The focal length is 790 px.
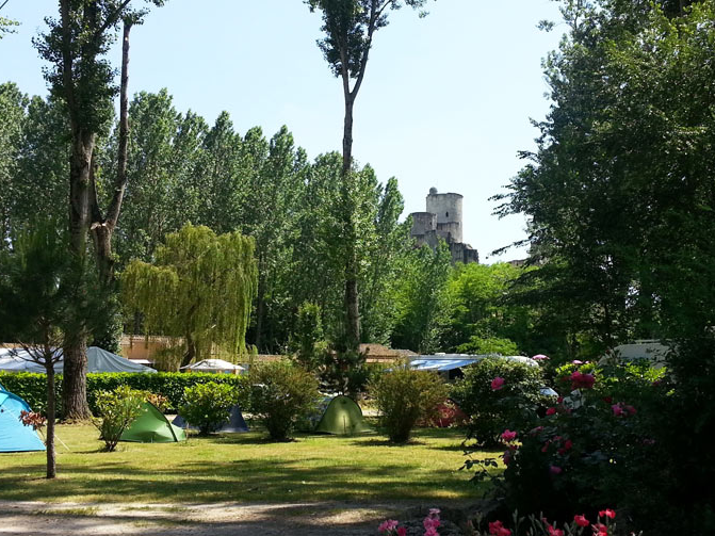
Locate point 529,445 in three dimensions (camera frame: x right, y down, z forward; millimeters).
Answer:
(1078, 1118, 4933)

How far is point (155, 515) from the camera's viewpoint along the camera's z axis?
24.3 ft

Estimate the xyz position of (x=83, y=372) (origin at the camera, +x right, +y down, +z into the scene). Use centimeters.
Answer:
(-765, 293, 2274)

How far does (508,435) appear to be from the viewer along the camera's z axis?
5440mm

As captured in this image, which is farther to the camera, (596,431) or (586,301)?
(586,301)

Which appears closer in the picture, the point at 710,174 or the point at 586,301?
the point at 710,174

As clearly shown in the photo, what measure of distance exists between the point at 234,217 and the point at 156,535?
42.6m

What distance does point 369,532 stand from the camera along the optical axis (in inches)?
236

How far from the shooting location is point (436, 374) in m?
17.6

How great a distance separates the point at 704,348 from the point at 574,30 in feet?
92.1

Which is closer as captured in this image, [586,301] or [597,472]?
[597,472]

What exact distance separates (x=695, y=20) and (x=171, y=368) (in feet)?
80.7

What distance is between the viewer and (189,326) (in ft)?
109

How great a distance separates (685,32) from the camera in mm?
15563

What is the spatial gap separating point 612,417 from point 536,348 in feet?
151

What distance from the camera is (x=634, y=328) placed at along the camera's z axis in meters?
4.02

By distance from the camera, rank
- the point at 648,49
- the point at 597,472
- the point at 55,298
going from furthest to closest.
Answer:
the point at 648,49
the point at 55,298
the point at 597,472

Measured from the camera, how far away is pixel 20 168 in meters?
48.2

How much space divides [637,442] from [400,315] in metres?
56.2

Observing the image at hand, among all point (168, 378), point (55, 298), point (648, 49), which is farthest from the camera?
point (168, 378)

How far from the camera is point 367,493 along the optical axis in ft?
28.7

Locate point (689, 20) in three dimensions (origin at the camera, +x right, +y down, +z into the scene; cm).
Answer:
(681, -506, 1589)

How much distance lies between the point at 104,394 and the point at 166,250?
17974 millimetres
